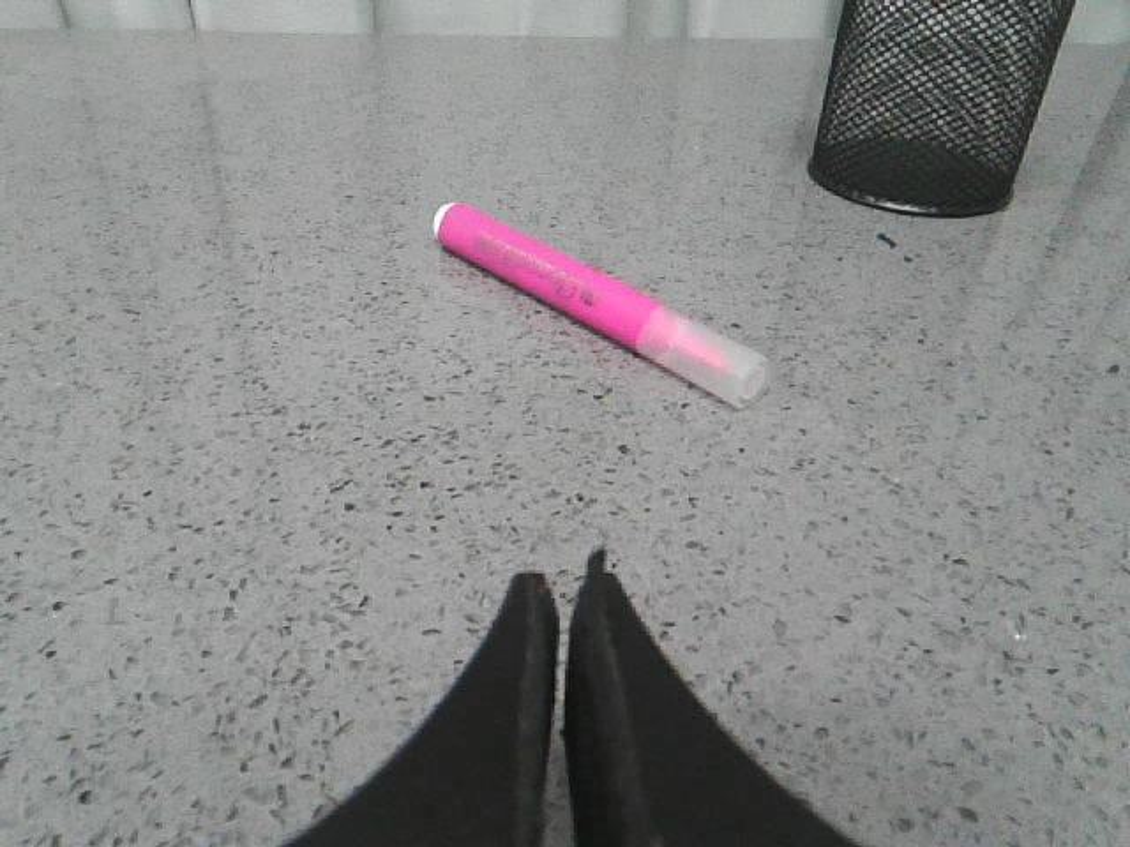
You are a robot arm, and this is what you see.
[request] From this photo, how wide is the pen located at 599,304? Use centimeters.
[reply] 1.6 centimeters
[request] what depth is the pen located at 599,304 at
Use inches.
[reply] 9.9 inches
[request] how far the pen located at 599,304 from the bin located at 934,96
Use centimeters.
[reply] 17.2 centimeters
